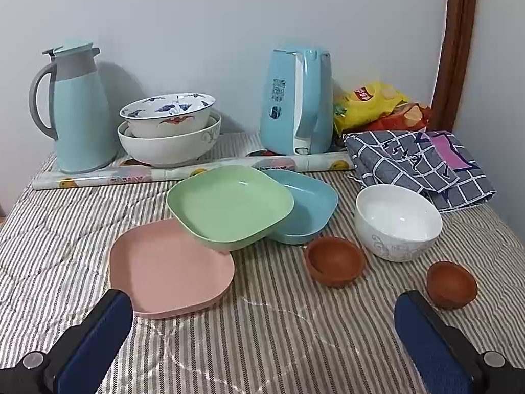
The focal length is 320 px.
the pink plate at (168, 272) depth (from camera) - 36.1 cm
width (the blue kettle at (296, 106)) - 13.4 cm
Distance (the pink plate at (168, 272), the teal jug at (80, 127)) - 34.1 cm
